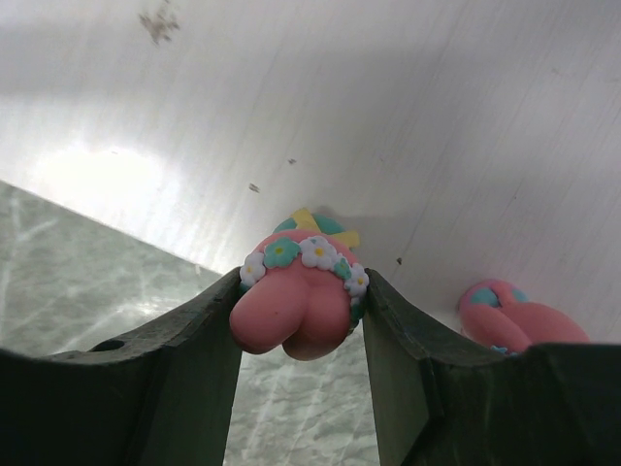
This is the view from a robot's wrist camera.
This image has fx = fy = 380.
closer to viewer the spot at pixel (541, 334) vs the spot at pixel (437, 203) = The spot at pixel (541, 334)
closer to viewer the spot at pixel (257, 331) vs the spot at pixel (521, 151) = The spot at pixel (257, 331)
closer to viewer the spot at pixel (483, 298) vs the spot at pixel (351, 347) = The spot at pixel (483, 298)
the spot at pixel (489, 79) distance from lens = 6.5 inches
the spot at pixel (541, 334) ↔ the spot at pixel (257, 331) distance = 4.0 inches
